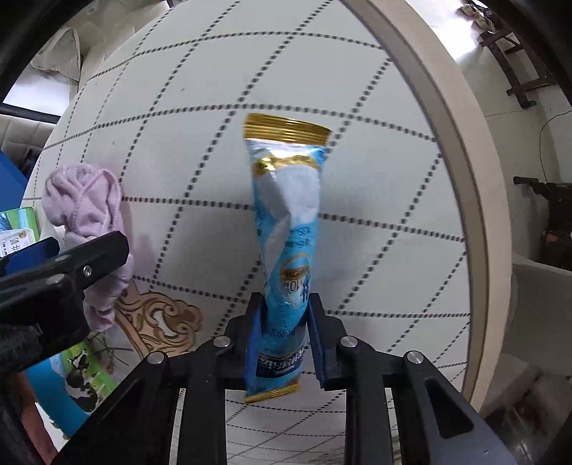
The surface at x=392, y=302 sits deeper in the scene than the surface at x=296, y=214, by 4.8 cm.
The surface at x=409, y=315 sits deeper in the scene than the surface at x=318, y=95, by 2.9 cm.
The depth of the surface at x=133, y=231 minus the depth of the surface at x=402, y=76 comes out to 3.5 cm.
The distance from the camera to the surface at x=364, y=318 is 13.2 cm.
As the crow flies, the surface at x=392, y=302 to the surface at x=318, y=95 is 13.5 cm.
